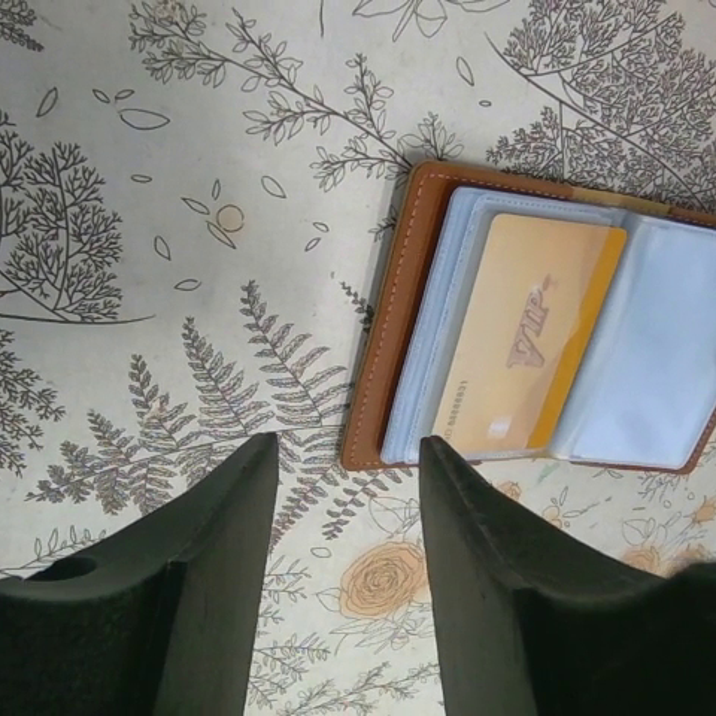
**In order to align with the yellow card near <528, 336>, should the arm translate left or right? Format: JSON**
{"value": "right"}

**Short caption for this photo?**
Open card holder on patterned surface

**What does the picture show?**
A black two-fingered gripper is above a surface printed with plants, where an open brown card holder with clear sleeves holds a yellow card.

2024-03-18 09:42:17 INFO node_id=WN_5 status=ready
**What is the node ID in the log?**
The node ID is WN_5.

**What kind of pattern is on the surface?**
Botanical

